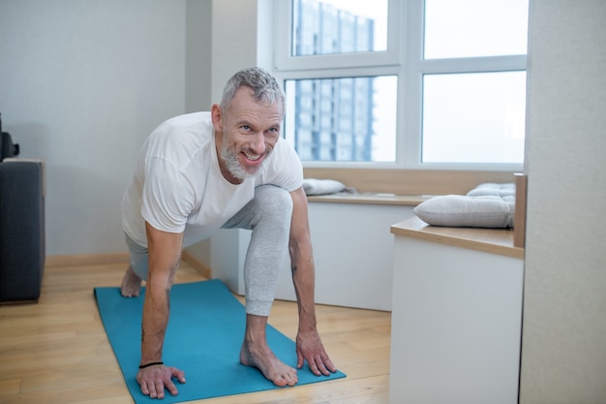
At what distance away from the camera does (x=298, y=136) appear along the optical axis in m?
3.21

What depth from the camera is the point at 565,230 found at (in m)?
1.21

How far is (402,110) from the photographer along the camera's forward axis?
2.93 meters

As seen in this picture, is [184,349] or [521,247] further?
[184,349]

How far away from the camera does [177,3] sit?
12.1 ft

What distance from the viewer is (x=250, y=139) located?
1.67m

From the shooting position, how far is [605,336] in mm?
1150

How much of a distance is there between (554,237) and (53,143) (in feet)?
9.94

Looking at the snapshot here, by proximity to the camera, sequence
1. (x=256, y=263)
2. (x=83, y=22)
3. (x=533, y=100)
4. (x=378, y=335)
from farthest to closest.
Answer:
(x=83, y=22) → (x=378, y=335) → (x=256, y=263) → (x=533, y=100)

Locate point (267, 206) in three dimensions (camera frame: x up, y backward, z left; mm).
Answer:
(-16, -1929, 116)

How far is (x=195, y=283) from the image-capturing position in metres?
3.04

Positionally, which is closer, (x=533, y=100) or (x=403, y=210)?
(x=533, y=100)

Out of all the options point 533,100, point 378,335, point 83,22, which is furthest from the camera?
point 83,22

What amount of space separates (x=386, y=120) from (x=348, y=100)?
9.4 inches

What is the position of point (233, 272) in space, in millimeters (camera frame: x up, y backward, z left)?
(-352, -2938, 345)

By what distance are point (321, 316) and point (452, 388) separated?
1146mm

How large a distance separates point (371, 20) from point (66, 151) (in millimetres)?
1932

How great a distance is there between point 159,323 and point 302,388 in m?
0.46

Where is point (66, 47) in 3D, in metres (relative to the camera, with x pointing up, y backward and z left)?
(0.90, -3.46, 1.39)

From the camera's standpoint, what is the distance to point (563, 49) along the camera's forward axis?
47.2 inches

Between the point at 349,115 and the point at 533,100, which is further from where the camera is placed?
the point at 349,115

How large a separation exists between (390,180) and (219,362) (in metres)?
1.39

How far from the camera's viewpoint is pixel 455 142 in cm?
286
